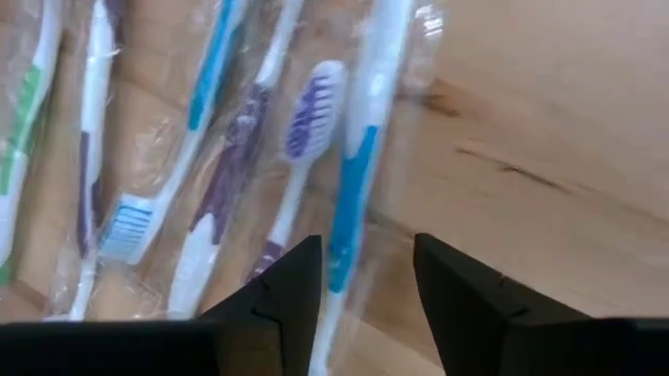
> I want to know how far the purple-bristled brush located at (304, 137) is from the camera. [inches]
4.0 inches
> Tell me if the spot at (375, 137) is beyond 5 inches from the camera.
nope
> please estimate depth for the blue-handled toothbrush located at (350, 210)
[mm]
108 millimetres
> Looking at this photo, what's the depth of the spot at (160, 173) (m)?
0.133 metres
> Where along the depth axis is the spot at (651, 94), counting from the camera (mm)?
84 millimetres
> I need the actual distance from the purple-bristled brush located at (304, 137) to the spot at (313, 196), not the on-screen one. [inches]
0.9 inches
